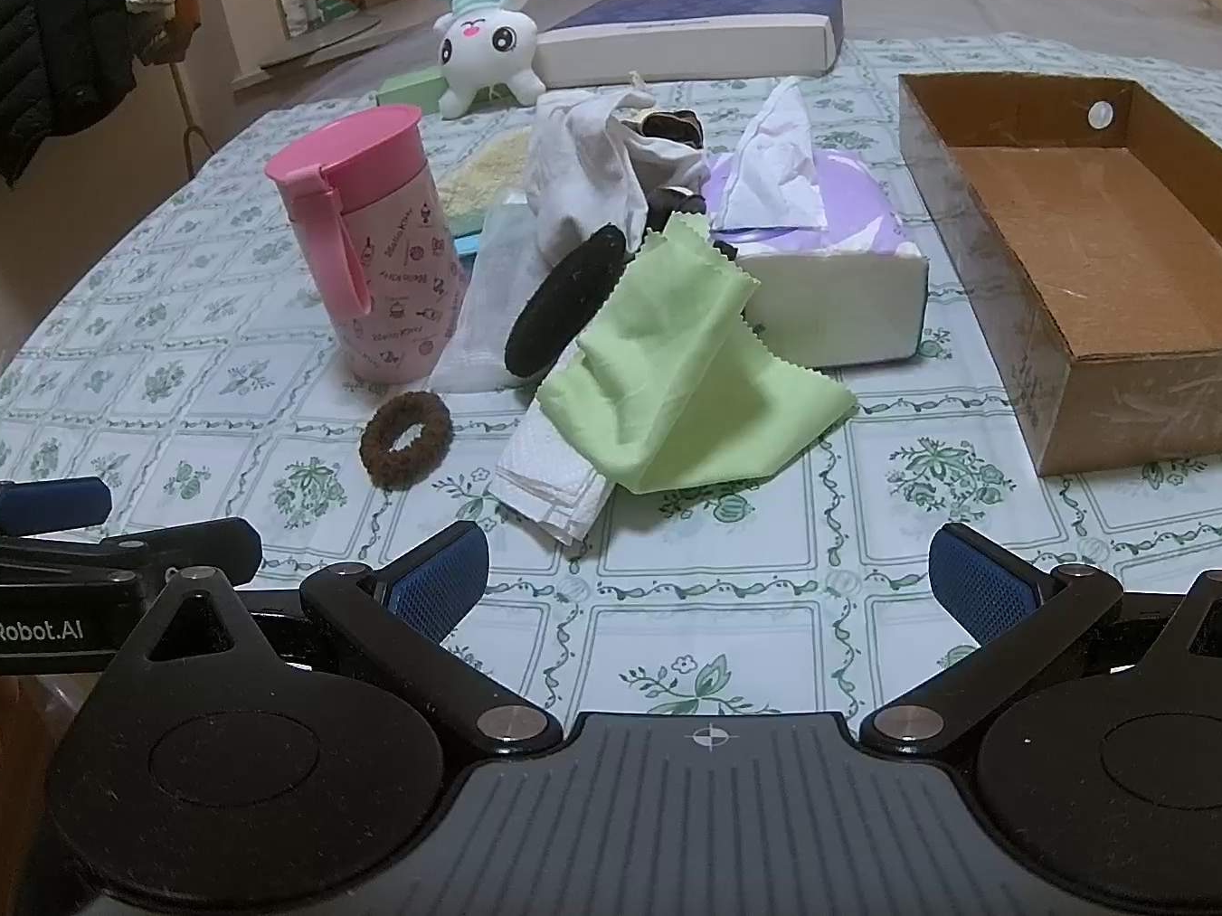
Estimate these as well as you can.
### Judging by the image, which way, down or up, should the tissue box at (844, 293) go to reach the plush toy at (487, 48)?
up

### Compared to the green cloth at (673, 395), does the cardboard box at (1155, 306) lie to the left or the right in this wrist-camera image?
right

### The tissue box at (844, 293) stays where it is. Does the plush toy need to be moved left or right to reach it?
right

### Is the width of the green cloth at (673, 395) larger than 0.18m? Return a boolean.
false

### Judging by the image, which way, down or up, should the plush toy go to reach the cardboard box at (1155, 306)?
down

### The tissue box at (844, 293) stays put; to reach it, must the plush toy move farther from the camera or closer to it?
closer

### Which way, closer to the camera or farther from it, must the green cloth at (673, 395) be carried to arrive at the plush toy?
farther

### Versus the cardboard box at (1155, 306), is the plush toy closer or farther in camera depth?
farther

